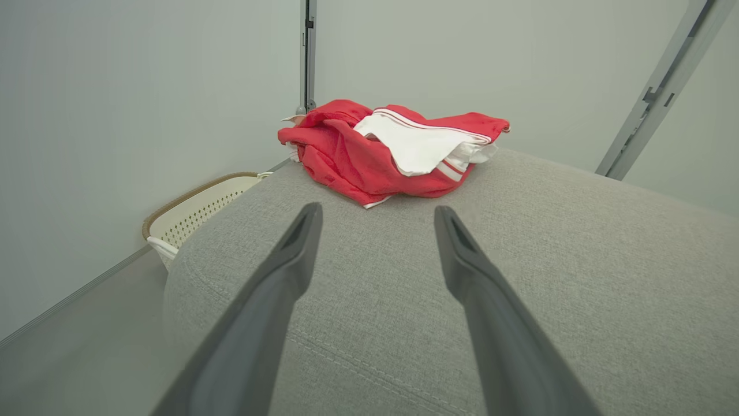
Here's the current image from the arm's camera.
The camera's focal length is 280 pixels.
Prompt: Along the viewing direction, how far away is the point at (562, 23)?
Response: 0.690 m

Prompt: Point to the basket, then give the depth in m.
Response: (196, 210), 0.668 m

